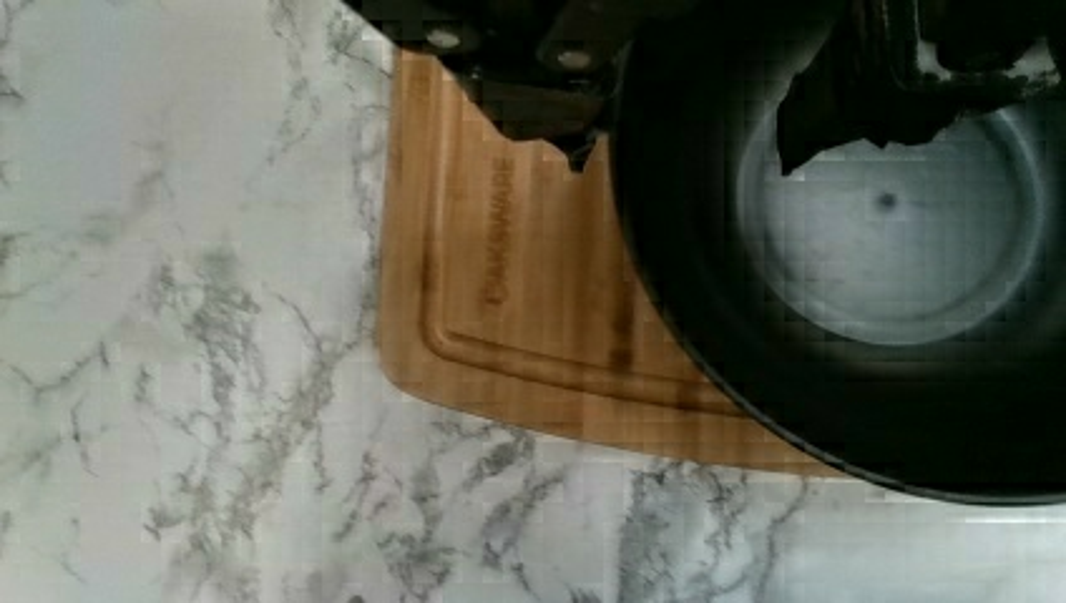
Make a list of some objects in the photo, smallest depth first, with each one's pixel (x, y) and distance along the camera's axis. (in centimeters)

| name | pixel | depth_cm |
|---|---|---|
| black pot | [896, 315] | 24.2 |
| wooden cutting board | [511, 292] | 25.4 |

